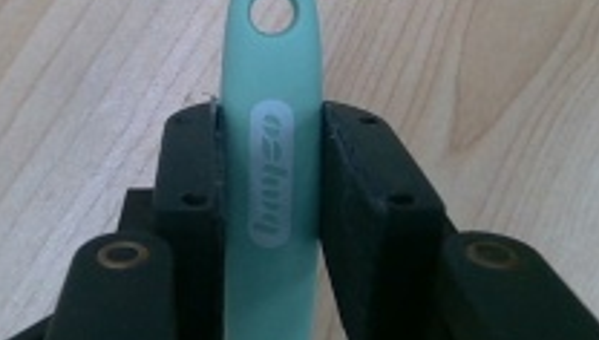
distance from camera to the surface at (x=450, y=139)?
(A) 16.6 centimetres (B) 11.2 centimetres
A
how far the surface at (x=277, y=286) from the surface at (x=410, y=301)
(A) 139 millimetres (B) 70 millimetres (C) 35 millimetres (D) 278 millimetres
C
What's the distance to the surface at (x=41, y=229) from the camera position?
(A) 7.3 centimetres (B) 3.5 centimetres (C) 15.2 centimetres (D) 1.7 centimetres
C
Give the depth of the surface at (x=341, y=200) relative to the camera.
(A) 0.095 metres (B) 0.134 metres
A
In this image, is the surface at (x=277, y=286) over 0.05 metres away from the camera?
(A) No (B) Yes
B
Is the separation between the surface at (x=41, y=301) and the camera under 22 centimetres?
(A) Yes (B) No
A
